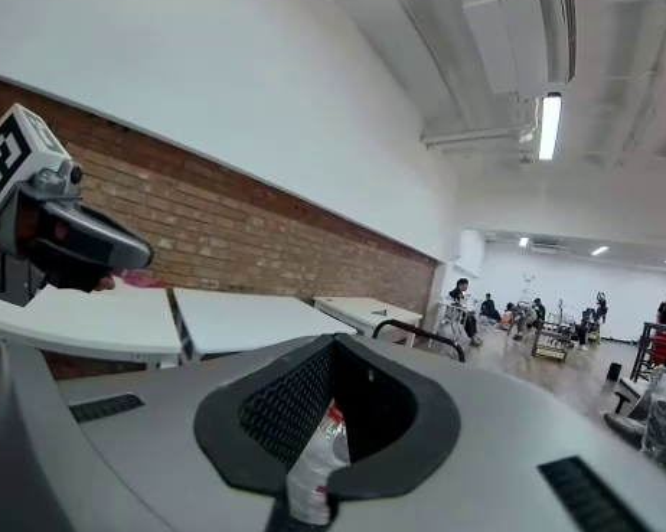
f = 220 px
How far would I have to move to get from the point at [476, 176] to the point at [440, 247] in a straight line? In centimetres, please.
About 151.5 centimetres apart.
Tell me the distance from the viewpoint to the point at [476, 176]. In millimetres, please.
The point at [476, 176] sits about 3264 millimetres away.
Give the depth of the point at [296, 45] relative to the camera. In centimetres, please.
It's about 95.7 centimetres away.
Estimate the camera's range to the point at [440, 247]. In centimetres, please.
330.4 centimetres.
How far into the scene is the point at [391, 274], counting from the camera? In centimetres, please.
About 260.3 centimetres.
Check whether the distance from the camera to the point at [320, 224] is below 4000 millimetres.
yes
